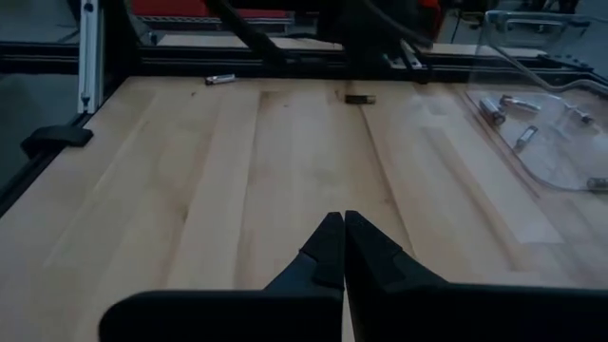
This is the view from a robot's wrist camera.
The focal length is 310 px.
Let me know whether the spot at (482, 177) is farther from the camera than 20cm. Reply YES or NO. YES
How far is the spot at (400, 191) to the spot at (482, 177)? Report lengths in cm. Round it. 9cm
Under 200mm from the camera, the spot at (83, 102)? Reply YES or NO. NO
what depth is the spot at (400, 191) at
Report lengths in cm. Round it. 30cm
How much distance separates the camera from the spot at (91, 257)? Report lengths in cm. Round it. 23cm
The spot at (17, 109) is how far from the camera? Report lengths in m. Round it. 0.37m
